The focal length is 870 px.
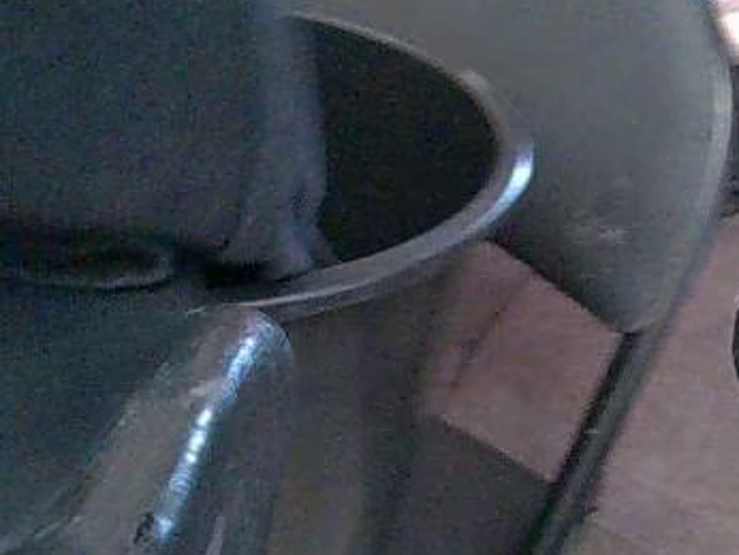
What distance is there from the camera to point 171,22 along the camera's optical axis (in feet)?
0.522

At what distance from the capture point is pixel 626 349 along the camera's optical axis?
41.7 cm

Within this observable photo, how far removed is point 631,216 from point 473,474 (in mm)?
212

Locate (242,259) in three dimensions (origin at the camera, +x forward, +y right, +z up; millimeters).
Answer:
(207, -29, 4)

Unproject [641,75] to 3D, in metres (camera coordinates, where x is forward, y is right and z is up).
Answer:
(0.415, 0.133, 0.098)

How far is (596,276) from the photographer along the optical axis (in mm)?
421

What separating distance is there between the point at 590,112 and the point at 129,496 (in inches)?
15.46

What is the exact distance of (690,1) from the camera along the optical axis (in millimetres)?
413

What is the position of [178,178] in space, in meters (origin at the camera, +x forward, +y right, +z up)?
(0.179, -0.038, 0.020)

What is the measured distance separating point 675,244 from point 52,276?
30.3cm

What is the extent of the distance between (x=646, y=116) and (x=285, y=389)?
0.357 m

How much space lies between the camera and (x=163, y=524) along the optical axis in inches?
2.50

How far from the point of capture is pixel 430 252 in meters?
0.246

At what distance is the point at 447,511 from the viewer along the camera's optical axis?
0.518 meters

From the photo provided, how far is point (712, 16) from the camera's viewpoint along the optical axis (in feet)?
1.358

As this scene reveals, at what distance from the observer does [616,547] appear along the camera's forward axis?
61.8cm
